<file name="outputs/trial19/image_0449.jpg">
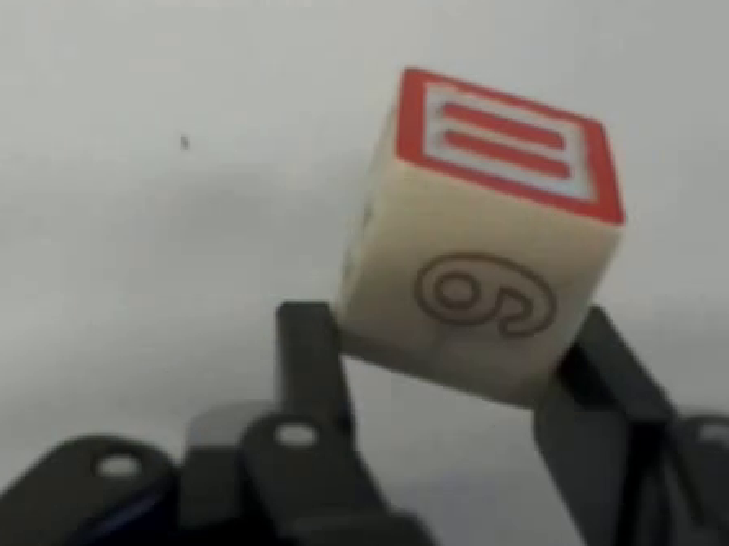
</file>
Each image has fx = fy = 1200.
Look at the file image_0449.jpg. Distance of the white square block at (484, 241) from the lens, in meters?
0.145 metres
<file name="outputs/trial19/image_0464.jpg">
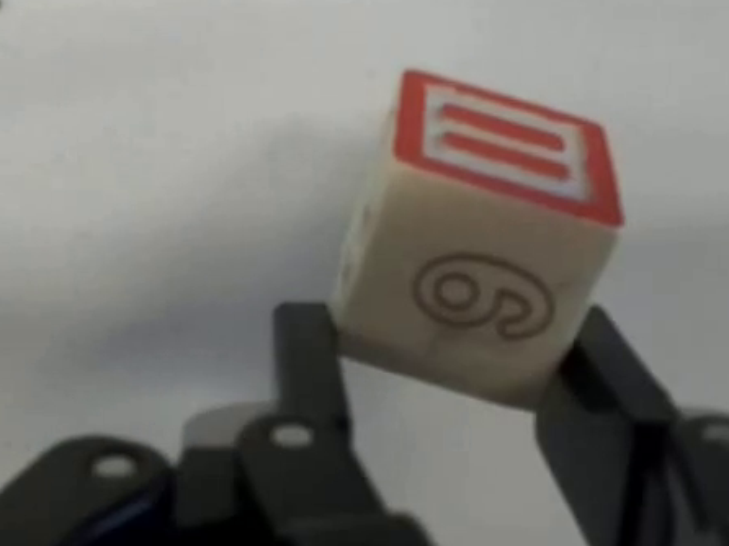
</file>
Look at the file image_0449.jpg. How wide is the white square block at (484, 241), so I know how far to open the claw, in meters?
0.030 metres
